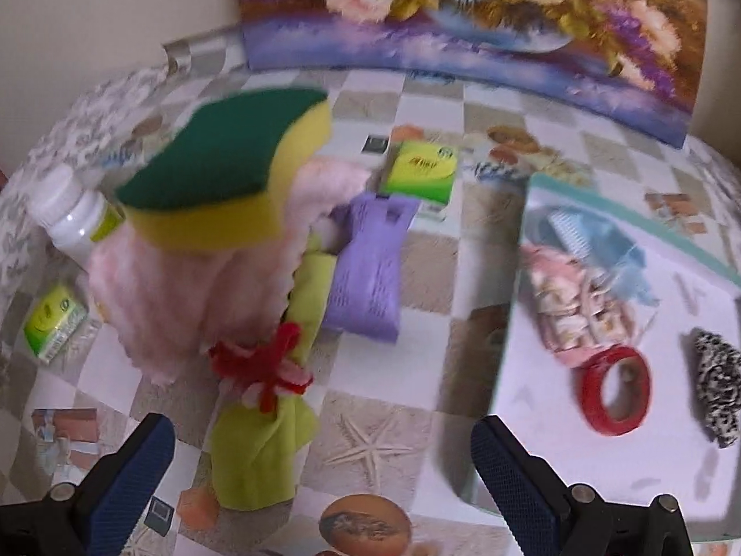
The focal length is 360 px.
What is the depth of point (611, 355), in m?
0.17
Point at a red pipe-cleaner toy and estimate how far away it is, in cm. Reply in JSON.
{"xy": [262, 365], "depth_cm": 18.1}
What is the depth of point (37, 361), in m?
0.26
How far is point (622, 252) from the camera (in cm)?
16.2
